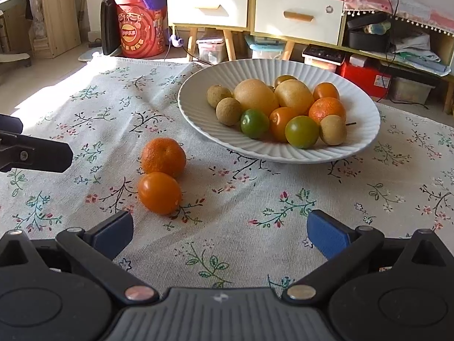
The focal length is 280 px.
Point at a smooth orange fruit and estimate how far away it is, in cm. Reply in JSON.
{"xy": [159, 190], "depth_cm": 19.2}
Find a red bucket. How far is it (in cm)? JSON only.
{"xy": [139, 23], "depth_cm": 124.0}
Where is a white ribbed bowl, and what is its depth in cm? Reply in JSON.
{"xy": [229, 74], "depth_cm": 33.0}
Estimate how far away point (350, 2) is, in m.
0.863
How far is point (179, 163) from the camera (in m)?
0.219
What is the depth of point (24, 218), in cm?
18.2
